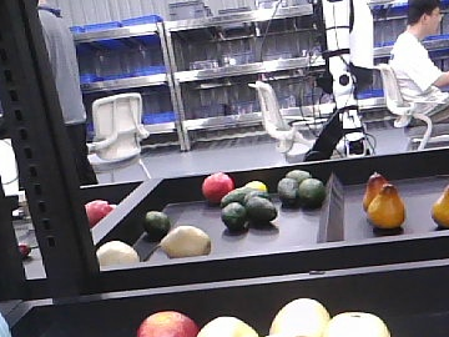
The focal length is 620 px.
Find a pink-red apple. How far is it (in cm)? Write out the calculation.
Pixel: (218, 184)
Endpoints: (205, 197), (228, 174)
Size in the image = √((228 − 205)² + (197 − 174)²) = 33 px
Real size ≈ 8.2 cm
Depth = focal length × real size ÷ size in the image = 620 × 8.2 ÷ 33 = 154.1 cm
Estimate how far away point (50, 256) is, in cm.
86.6
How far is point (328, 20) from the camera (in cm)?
227.8
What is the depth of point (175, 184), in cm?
161.7
